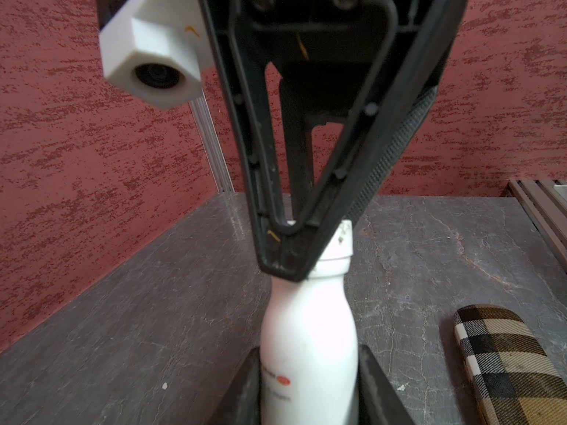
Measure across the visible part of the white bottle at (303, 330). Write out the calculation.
True size: about 3.1 cm
Opposite edges: (261, 330), (355, 330)
Size in the image = 355 - 261 = 94 px
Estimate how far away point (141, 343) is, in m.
0.323
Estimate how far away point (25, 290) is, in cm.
38.4
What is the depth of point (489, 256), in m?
0.355
